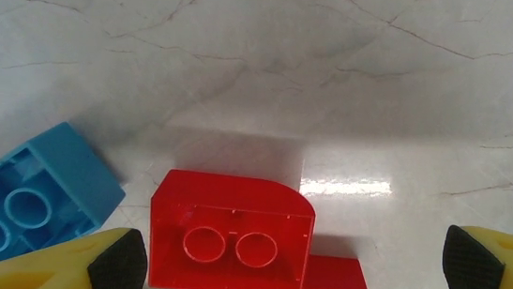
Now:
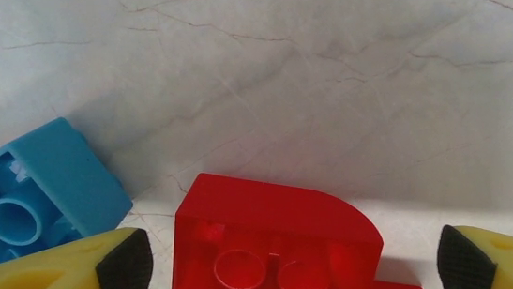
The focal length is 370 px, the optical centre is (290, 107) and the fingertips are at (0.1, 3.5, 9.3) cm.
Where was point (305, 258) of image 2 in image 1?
[256, 231]
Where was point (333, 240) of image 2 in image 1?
[280, 217]
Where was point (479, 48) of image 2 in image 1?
[389, 63]
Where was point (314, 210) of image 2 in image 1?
[264, 194]
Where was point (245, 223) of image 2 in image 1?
[207, 204]
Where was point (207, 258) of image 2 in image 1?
[178, 236]
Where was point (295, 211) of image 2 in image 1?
[248, 195]
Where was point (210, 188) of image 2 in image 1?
[180, 180]
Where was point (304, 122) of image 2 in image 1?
[255, 124]
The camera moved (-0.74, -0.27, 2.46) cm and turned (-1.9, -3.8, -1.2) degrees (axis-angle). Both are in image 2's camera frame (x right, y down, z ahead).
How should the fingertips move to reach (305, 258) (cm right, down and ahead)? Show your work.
In image 1: (256, 231)
Lens distortion: small
Without the rotation = (256, 231) rotated by (1.9, 3.8, 1.2) degrees = (278, 217)
Parallax in y = 217 - 258 = -41 px
Pixels from centre = 217 - 107 = 110 px
Depth = (focal length * move down - pixels from centre * move ahead) / parallax = (370 * (-0.27) - 110 * 2.46) / (-41) = (-99.9 - 270.6) / (-41) = -370.5 / (-41) = 9.0 cm
Right of the camera = (x - centre x) * depth / focal length = (305 - 290) * 9.0 / 370 = 0.4 cm
Down from the camera = (y - centre y) * depth / focal length = (258 - 107) * 9.0 / 370 = 3.7 cm
From the fingertips = (right, down, depth) - fingertips = (0.4, 3.7, 9.0) - (0.1, 3.5, 9.3) = (0.3, 0.2, -0.3) cm
Between the fingers? yes
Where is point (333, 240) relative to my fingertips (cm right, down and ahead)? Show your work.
In image 1: (280, 217)
Lens distortion: small
Without the rotation = (280, 217) rotated by (1.9, 3.8, 1.2) degrees = (302, 204)
Parallax in y = 204 - 240 = -36 px
Pixels from centre = 204 - 107 = 97 px
Depth = (focal length * move down - pixels from centre * move ahead) / parallax = (370 * (-0.27) - 97 * 2.46) / (-36) = (-99.9 - 238.62) / (-36) = -338.52 / (-36) = 9.4 cm
Right of the camera = (x - centre x) * depth / focal length = (333 - 290) * 9.4 / 370 = 1.1 cm
Down from the camera = (y - centre y) * depth / focal length = (240 - 107) * 9.4 / 370 = 3.4 cm
From the fingertips = (right, down, depth) - fingertips = (1.1, 3.4, 9.4) - (0.1, 3.5, 9.3) = (1.0, -0.1, 0.1) cm
Between the fingers? yes
